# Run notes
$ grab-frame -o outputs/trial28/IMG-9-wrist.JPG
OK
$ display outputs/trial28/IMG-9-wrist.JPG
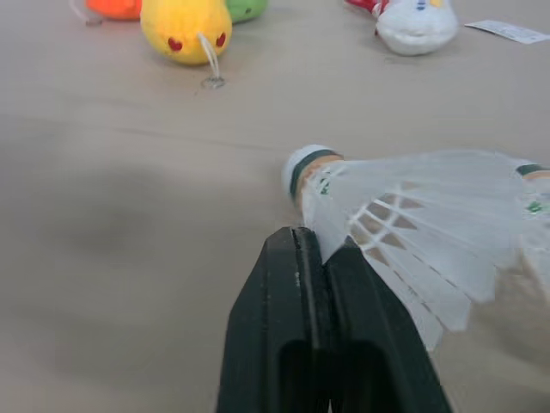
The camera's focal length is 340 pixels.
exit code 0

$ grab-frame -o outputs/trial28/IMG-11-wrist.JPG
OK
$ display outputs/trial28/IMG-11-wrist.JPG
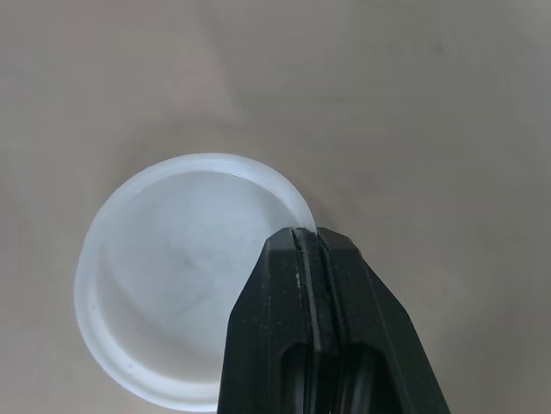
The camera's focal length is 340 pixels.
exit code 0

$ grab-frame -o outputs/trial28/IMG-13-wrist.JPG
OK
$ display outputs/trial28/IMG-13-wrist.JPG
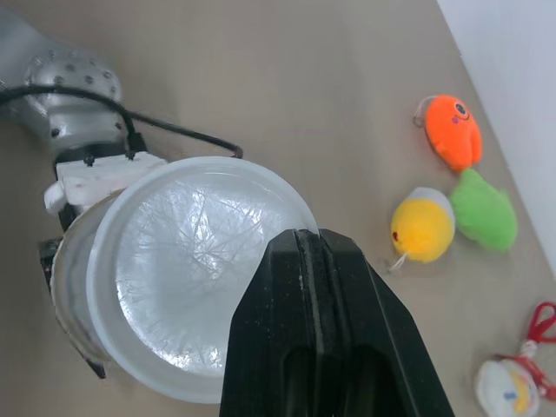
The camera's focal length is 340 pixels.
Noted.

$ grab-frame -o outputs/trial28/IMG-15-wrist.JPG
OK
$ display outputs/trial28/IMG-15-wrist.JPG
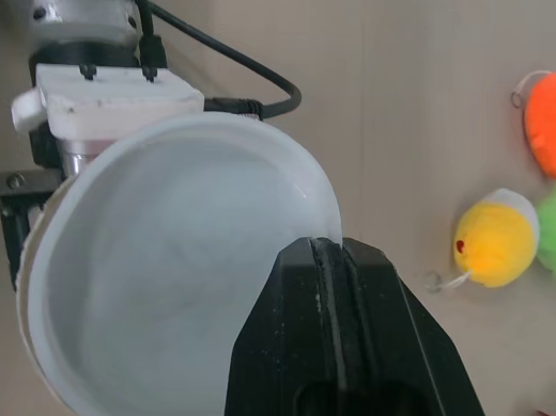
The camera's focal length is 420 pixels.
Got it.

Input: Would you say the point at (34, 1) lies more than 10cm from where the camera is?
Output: yep
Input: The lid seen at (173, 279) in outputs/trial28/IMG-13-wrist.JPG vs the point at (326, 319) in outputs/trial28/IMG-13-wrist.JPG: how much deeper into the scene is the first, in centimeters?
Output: 4.6
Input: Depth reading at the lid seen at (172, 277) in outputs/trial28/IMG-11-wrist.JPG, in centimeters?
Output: 10.5
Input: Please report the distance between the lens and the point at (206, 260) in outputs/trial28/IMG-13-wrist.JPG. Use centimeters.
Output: 10.9
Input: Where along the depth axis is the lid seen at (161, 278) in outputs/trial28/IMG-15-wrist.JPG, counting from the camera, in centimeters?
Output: 10.3
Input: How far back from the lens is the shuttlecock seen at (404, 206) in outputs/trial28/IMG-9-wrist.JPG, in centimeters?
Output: 13.5
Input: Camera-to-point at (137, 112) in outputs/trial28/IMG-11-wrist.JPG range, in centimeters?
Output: 11.2
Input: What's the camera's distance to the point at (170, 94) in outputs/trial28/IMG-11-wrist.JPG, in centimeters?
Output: 11.2
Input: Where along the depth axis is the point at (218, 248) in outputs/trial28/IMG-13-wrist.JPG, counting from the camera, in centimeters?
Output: 10.9
